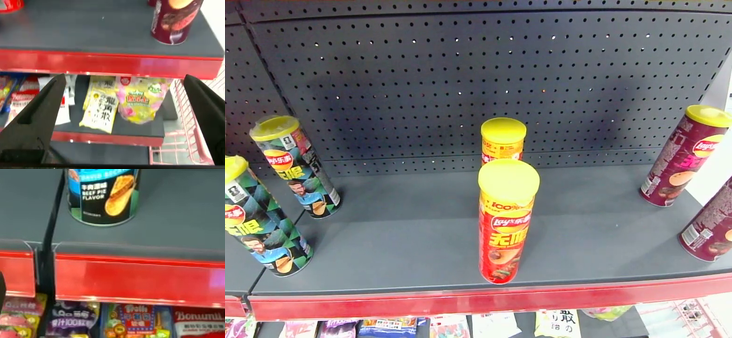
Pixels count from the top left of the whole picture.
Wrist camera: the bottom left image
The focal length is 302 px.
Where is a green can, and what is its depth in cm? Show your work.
Pixel: (103, 173)
Opposite edges: (67, 176), (139, 176)
Apparent span = 139 − 67 = 72 px
Actual span ≈ 5.8 cm
Distance from the camera = focal length × actual span / apparent span = 302 × 5.8 / 72 = 24.3 cm
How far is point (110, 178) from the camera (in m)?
0.23
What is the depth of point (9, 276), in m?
0.25
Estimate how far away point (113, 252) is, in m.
0.24
